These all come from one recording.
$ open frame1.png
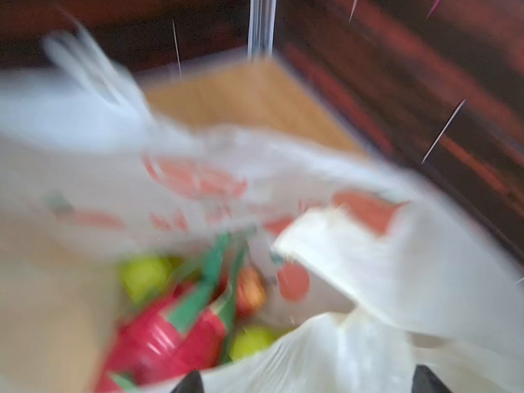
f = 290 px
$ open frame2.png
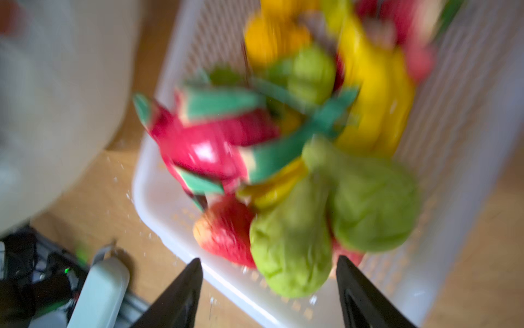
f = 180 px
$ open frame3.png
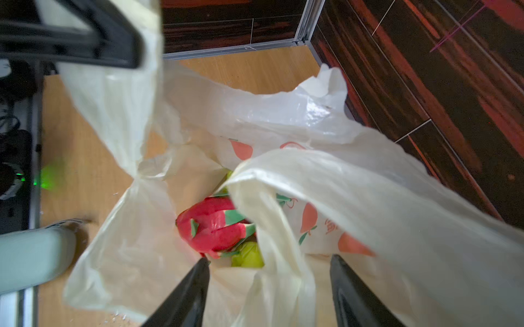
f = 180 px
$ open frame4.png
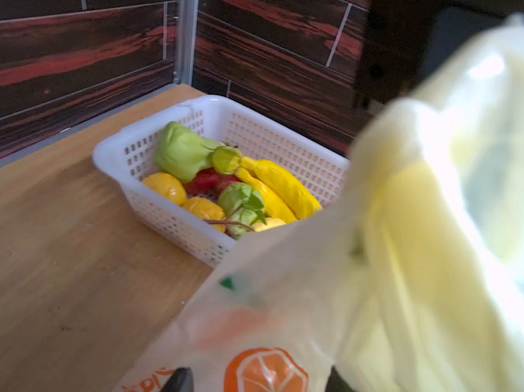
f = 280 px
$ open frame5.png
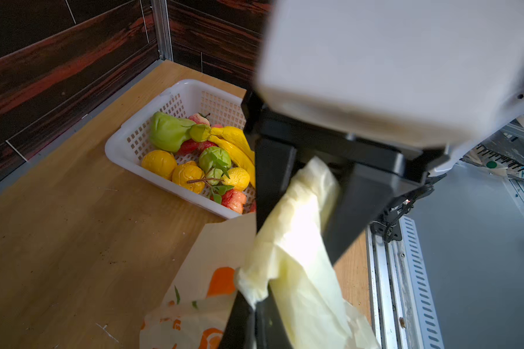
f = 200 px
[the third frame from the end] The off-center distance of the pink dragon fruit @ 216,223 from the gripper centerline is 0.077 m left.
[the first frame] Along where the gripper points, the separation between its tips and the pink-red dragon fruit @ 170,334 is 0.109 m.
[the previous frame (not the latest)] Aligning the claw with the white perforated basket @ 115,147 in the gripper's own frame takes 0.163 m left and 0.021 m up.
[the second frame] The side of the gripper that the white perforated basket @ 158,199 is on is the left.
